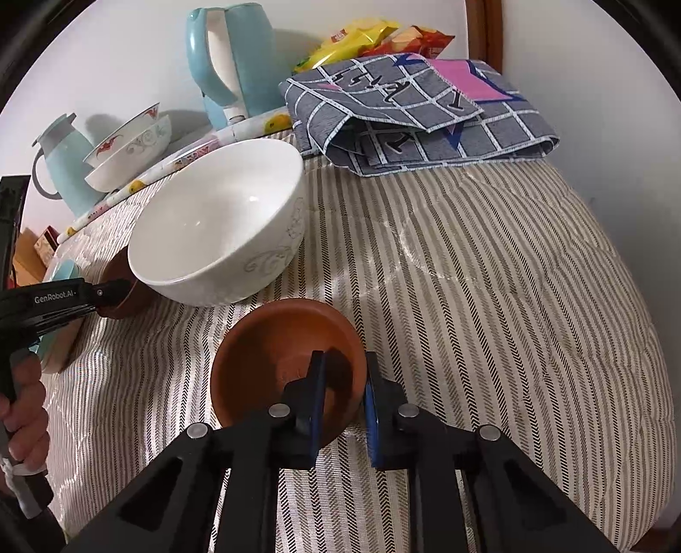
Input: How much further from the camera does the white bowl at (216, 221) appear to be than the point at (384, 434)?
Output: About 11.4 cm further away.
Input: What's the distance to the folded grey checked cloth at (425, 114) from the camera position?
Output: I'd say 21.2 cm.
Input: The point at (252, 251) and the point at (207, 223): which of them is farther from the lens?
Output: I'd go with the point at (207, 223).
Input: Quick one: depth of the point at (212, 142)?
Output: 29.0 cm from the camera.
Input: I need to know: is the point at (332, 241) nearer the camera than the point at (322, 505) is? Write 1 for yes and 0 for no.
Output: 0
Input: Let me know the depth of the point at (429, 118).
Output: Roughly 20.8 cm from the viewpoint.
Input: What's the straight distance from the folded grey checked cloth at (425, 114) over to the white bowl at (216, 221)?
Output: The distance is about 20.9 cm.
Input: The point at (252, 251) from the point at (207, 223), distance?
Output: My estimate is 9.5 cm.
